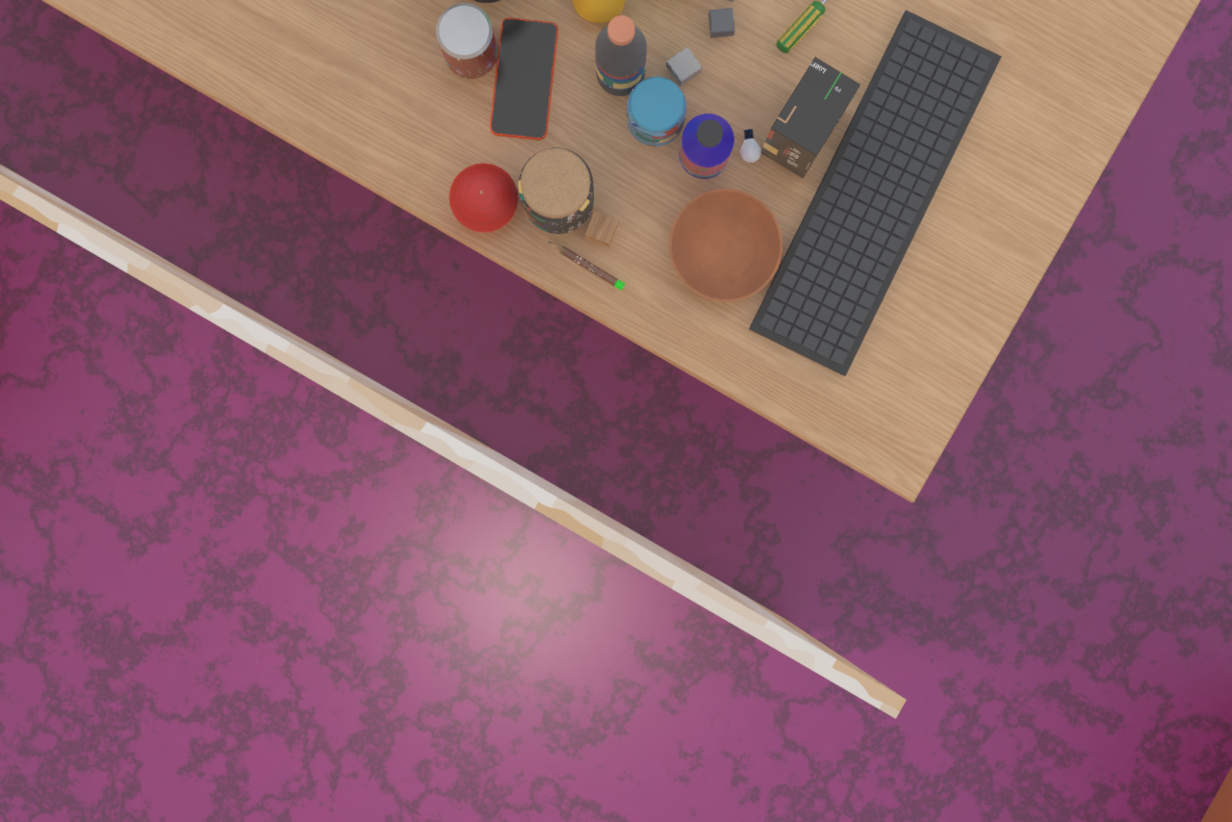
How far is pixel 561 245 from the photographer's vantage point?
251.9 centimetres

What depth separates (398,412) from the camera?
192.7 centimetres

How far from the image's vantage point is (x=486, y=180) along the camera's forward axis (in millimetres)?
2454

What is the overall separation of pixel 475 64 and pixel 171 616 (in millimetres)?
1172

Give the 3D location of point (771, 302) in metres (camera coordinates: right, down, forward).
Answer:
(0.188, -0.131, 2.506)

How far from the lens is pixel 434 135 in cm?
253.1

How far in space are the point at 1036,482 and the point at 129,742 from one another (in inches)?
57.44

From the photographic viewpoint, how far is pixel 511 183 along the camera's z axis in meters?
2.47

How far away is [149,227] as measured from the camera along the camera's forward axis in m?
3.24

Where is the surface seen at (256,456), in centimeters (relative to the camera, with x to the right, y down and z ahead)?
(-55.8, 7.1, 322.5)

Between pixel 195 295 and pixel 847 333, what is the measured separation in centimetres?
88.3

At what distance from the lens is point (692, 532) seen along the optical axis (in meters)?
3.22

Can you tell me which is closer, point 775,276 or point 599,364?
point 775,276

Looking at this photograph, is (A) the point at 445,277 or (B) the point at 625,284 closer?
(B) the point at 625,284

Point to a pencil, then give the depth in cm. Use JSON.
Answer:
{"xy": [589, 266], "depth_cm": 251.5}

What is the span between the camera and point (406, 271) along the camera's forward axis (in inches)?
127.47

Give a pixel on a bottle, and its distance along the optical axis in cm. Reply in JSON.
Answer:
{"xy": [705, 145], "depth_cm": 238.7}

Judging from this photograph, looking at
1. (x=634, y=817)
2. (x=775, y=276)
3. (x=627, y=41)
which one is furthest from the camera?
(x=634, y=817)

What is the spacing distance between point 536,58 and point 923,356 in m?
0.59
